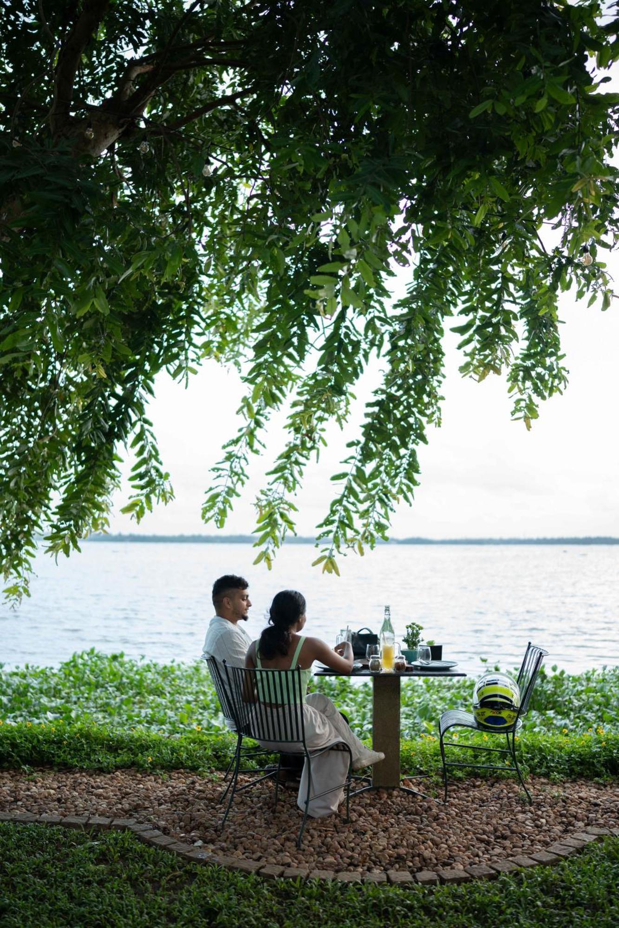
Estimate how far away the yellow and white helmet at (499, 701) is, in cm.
488.3
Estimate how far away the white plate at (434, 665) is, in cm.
516.8
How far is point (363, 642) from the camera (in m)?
5.477
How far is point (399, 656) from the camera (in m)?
4.953
